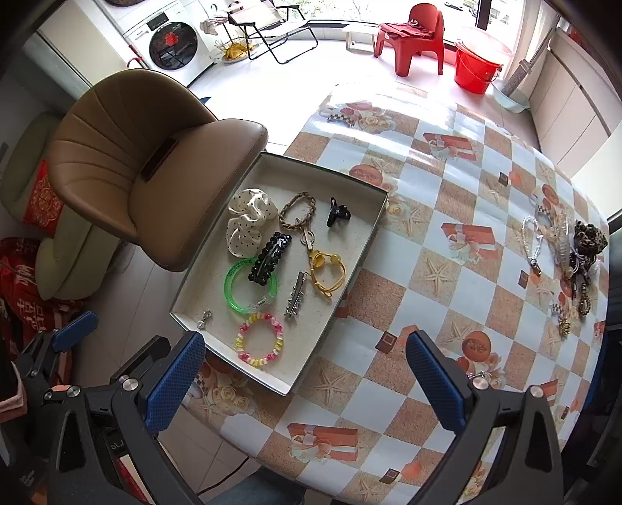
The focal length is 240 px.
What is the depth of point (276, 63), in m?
1.37
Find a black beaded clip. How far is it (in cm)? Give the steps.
Location: (275, 248)
Endpoints: (255, 282), (283, 233)
Size in pixels = √((283 - 255)² + (282 - 233)²) = 56 px
Real size ≈ 7.9 cm
Distance = focal length × real size / size in pixels = 240 × 7.9 / 56 = 33.9 cm
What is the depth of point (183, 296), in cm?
32.8
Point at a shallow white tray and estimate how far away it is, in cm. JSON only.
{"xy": [282, 176], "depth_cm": 36.6}
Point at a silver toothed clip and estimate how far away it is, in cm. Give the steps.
Location: (296, 293)
Endpoints: (289, 317), (304, 272)
Size in pixels = √((304 - 289)² + (317 - 272)²) = 47 px
Real size ≈ 6.2 cm
Distance = focal length × real size / size in pixels = 240 × 6.2 / 47 = 31.7 cm
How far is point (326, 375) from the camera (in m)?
0.28
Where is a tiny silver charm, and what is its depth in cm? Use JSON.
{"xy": [206, 316], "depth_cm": 33.0}
